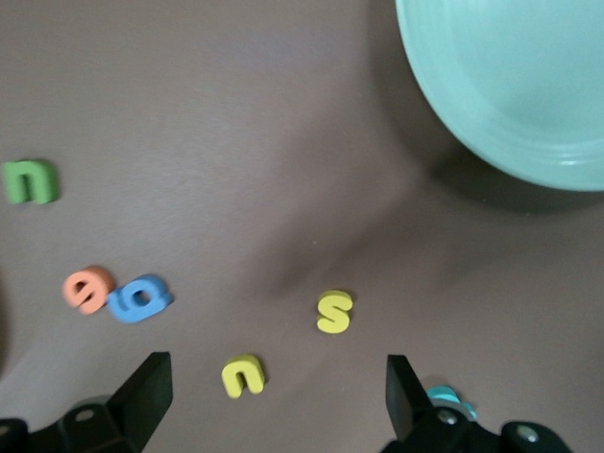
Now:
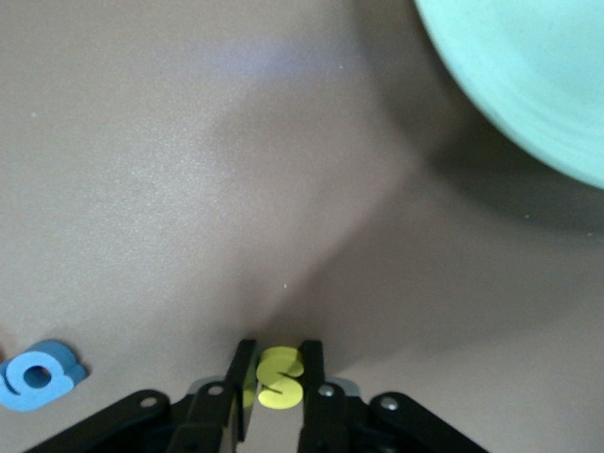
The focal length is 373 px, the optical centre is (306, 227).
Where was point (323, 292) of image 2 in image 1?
[341, 249]
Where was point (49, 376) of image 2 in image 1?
[148, 299]
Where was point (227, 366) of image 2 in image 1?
[270, 299]
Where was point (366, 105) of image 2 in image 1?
[377, 120]
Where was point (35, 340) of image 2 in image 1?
[139, 274]
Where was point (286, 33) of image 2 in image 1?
[325, 70]
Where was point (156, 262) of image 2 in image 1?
[226, 223]
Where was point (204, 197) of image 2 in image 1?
[262, 179]
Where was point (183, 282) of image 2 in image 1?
[244, 238]
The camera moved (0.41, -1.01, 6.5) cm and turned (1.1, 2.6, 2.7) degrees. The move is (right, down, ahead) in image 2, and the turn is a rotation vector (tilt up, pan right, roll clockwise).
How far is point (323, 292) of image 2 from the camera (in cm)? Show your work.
Same point in image 1: (341, 249)
Lens distortion: small
Without the rotation = (341, 249) rotated by (-1.1, -2.6, -2.7) degrees = (325, 255)
Disparity in y = 255 − 292 = -37 px
Pixels from centre = 255 − 227 = 28 px
Depth = (focal length × move down − pixels from centre × move ahead) / disparity = (373 × (-1.01) − 28 × 6.5) / (-37) = (-376.73 − 182) / (-37) = -558.73 / (-37) = 15.1 cm
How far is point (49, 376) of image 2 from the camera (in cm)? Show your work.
Same point in image 1: (148, 299)
Lens distortion: small
Without the rotation = (148, 299) rotated by (-1.1, -2.6, -2.7) degrees = (131, 316)
Disparity in x = 131 − 49 = 82 px
Pixels from centre = 131 − 306 = -175 px
Depth = (focal length × move right − pixels from centre × move ahead) / disparity = (373 × 0.41 − (-175) × 6.5) / 82 = (152.93 − (-1137.5)) / 82 = 1290.43 / 82 = 15.7 cm
